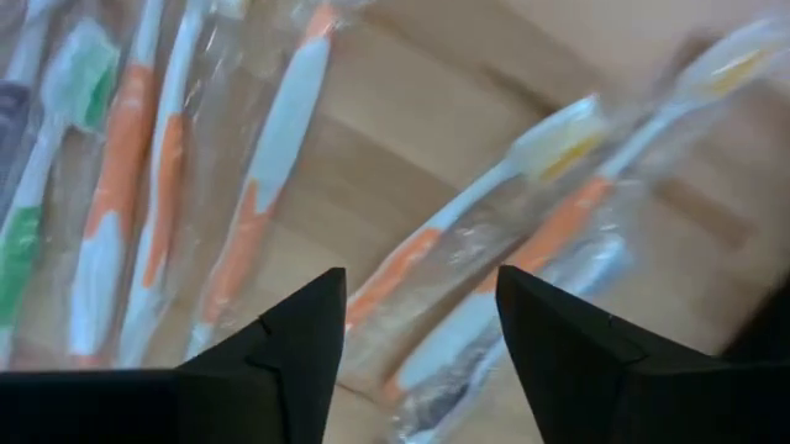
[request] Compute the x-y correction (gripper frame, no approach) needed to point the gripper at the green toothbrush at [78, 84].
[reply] 0.108m left, 0.052m up
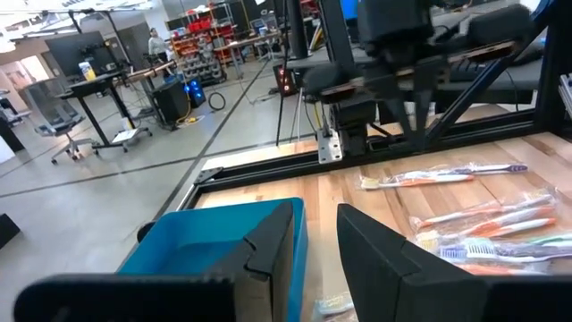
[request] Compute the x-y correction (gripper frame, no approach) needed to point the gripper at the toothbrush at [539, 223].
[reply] 0.311m right, 0.142m down
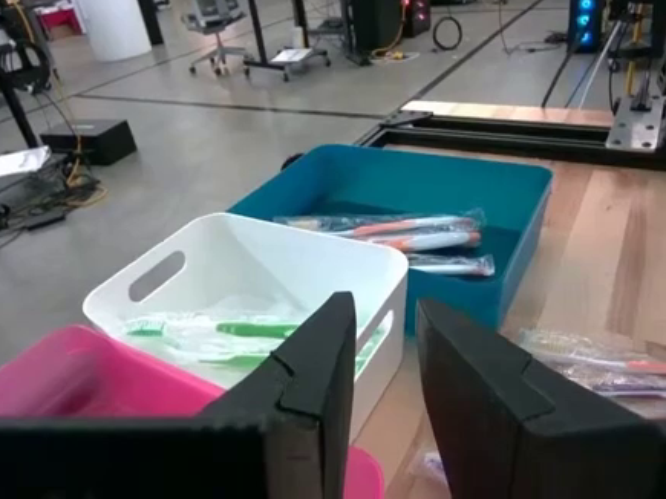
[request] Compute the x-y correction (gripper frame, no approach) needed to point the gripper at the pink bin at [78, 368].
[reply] 0.192m left, 0.153m down
